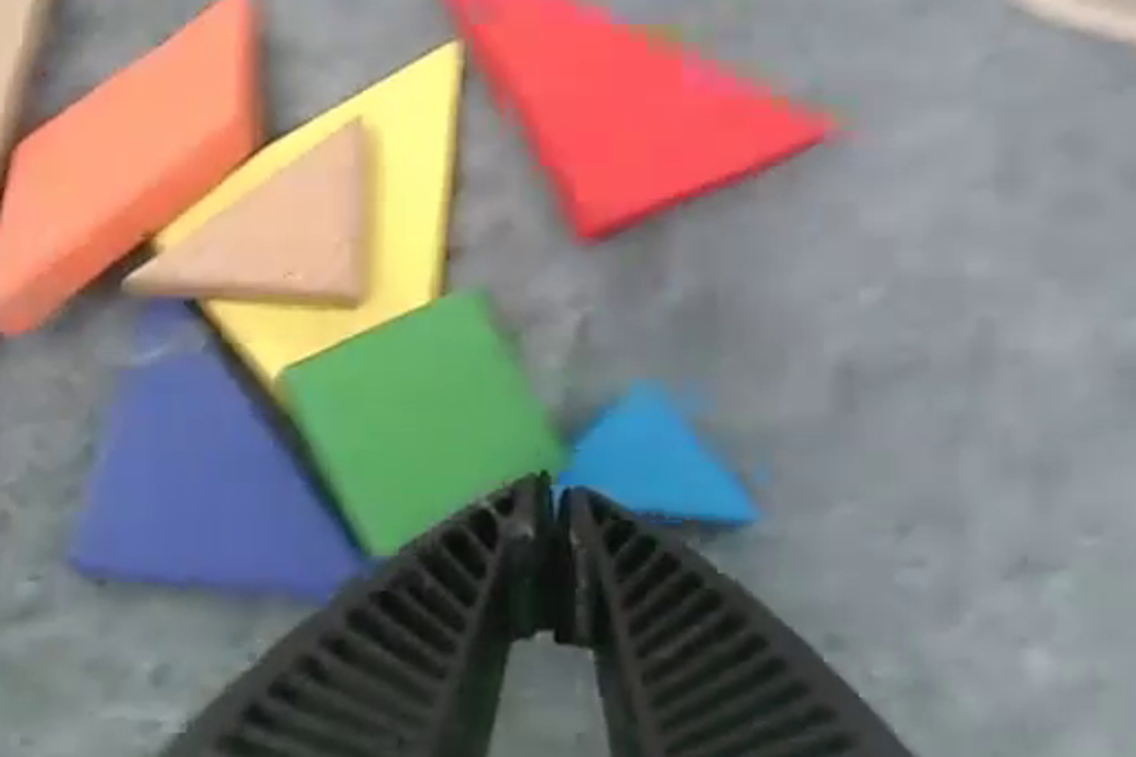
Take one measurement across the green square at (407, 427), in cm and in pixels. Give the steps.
True size: about 3.8 cm
Opposite edges: (318, 470), (522, 372)
Size in the image = sqrt((522 - 318)^2 + (470 - 372)^2) = 226 px
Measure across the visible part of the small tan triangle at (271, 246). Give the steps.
True size: about 2.0 cm
Opposite edges: (239, 199), (309, 302)
Size in the image = sqrt((309 - 239)^2 + (302 - 199)^2) = 125 px
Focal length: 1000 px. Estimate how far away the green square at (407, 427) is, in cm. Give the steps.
Depth = focal length * true size / size in the image = 1000 * 3.8 / 226 = 16.8 cm
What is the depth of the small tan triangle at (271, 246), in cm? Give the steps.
Depth = focal length * true size / size in the image = 1000 * 2.0 / 125 = 16.0 cm
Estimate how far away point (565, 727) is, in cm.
17.3
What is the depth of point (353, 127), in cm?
17.8
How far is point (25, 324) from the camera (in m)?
0.154
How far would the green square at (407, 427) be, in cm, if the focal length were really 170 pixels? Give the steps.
Depth = focal length * true size / size in the image = 170 * 3.8 / 226 = 2.9 cm
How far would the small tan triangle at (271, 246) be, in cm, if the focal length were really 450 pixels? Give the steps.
Depth = focal length * true size / size in the image = 450 * 2.0 / 125 = 7.2 cm
